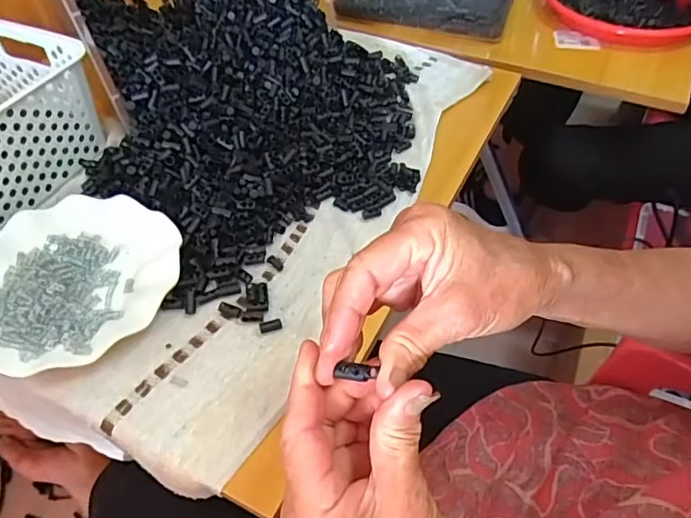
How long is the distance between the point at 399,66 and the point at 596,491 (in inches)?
20.67

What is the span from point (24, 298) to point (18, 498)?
550mm

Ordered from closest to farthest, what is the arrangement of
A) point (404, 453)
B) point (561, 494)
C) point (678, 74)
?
point (404, 453), point (561, 494), point (678, 74)

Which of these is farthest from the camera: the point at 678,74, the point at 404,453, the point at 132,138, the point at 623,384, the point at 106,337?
the point at 678,74

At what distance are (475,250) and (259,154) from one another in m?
0.343

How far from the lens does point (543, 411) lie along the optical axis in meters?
0.466

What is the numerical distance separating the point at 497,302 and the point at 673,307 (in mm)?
154

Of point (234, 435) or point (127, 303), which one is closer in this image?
point (234, 435)

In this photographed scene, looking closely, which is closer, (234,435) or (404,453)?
(404,453)

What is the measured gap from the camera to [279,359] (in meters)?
0.428

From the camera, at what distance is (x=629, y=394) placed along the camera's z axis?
46.0 centimetres

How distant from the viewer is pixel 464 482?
0.442m

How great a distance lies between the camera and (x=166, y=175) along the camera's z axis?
0.527 metres

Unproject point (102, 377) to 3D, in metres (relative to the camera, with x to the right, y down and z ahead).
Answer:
(-0.187, 0.092, 0.421)

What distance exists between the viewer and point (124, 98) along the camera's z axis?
1.774ft

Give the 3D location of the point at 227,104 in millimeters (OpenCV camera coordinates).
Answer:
(-123, -161, 568)

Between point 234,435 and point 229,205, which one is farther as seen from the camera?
point 229,205

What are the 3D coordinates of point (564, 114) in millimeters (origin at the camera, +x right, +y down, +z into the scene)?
(415, -274, 1018)

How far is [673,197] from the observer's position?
0.754 m

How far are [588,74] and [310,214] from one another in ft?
1.610

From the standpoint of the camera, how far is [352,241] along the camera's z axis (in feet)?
1.652

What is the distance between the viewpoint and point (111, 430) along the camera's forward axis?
0.395 meters

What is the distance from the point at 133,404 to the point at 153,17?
47.3 cm
